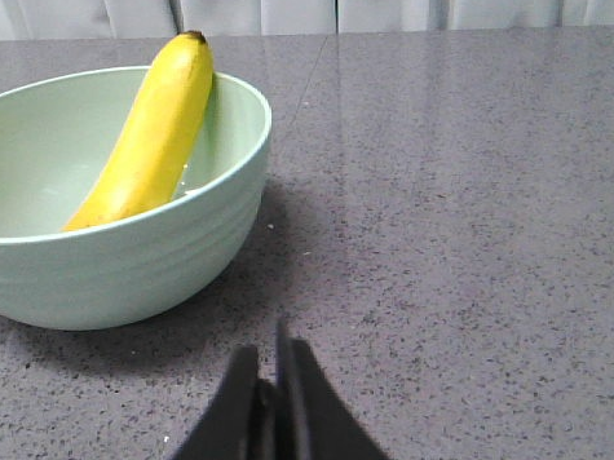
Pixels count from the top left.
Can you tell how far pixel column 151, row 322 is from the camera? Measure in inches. 13.8 in
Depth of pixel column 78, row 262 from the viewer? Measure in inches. 10.5 in
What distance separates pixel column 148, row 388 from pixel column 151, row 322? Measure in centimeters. 4.8 cm
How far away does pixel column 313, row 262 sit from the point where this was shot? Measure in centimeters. 38.9 cm
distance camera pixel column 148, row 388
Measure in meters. 0.311 m
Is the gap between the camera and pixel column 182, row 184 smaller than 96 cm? yes
